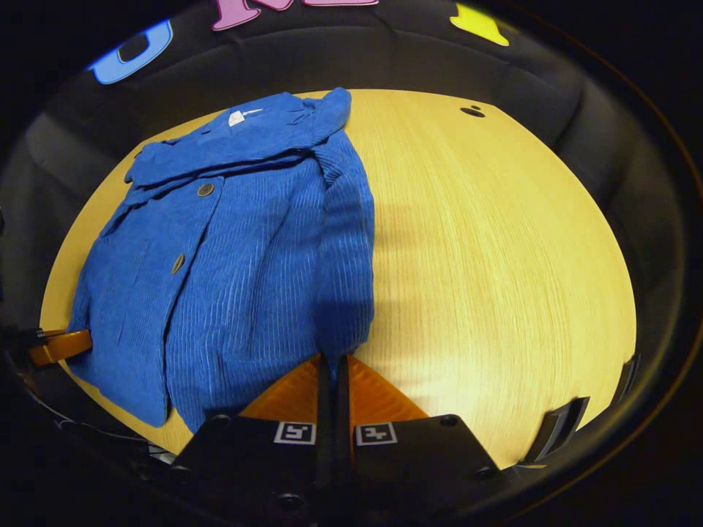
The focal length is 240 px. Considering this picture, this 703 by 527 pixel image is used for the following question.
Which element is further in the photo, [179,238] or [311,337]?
[179,238]

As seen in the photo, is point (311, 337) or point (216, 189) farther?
point (216, 189)

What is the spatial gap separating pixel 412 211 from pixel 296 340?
0.16 m

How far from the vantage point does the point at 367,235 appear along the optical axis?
18.2cm

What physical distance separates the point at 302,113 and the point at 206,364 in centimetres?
43.6

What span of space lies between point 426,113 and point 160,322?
0.52m

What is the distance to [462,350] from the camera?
0.483 ft

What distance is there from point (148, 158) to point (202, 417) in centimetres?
43.7

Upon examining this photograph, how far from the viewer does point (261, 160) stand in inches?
9.29

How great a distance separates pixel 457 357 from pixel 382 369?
0.06m

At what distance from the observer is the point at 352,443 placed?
0.193 feet

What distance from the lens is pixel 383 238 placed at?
0.20 metres

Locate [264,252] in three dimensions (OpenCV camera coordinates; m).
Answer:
(-0.068, -0.010, 0.175)

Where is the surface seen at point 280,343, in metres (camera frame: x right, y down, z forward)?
(-0.047, 0.061, 0.143)

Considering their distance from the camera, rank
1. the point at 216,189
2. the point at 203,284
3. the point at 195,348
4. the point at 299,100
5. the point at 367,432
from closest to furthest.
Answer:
the point at 367,432 < the point at 195,348 < the point at 203,284 < the point at 216,189 < the point at 299,100

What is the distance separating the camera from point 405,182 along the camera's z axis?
0.755 feet

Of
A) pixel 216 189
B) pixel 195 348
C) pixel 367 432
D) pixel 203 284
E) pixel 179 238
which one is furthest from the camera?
pixel 216 189

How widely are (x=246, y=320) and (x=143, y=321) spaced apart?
117 millimetres

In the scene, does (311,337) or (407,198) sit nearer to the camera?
(311,337)

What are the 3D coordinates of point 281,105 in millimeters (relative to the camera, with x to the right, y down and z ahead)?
(-132, -373, 359)

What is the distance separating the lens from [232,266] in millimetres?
165

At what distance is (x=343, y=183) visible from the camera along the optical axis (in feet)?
0.66

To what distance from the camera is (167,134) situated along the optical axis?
407mm
